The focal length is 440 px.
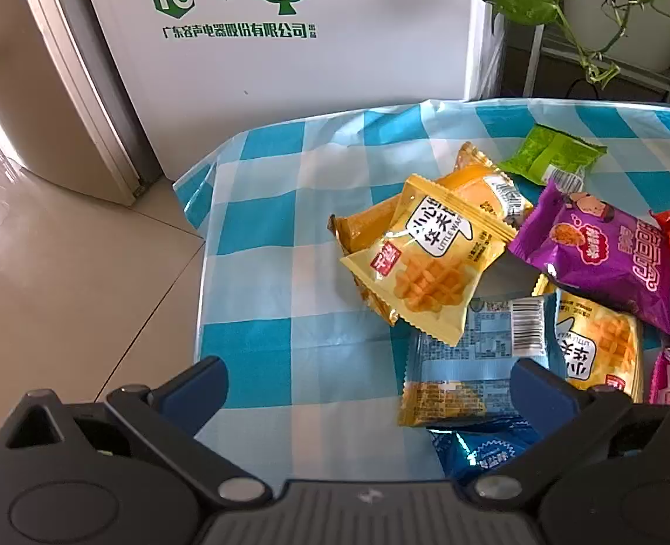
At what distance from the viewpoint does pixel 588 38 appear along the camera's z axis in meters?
0.51

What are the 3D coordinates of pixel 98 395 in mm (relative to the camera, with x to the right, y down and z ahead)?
(-353, 183, 564)

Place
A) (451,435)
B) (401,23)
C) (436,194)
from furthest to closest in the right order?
(401,23) > (436,194) > (451,435)

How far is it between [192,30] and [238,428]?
451 mm

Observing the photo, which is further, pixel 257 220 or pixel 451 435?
pixel 257 220

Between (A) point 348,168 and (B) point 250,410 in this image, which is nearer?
(B) point 250,410

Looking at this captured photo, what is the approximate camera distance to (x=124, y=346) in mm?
606

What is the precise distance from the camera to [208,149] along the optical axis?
0.63 metres

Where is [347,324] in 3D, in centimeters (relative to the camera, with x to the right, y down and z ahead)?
(0.7, 3.0, 25.3)

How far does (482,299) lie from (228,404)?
15.6 cm

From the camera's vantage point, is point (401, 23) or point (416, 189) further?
point (401, 23)

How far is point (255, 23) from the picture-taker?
0.41m

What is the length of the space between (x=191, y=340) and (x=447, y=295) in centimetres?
47.9

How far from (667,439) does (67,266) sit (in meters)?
0.87

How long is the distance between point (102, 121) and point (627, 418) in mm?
775

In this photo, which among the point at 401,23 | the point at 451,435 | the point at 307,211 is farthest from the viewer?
the point at 401,23

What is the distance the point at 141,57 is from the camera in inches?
20.61

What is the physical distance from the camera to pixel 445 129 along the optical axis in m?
0.37

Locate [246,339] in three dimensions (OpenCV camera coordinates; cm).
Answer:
(-5.3, 4.0, 25.6)

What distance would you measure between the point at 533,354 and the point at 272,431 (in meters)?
0.14

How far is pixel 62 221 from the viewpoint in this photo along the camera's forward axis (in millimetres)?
789

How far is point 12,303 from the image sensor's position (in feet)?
2.27

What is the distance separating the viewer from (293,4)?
37.3 cm
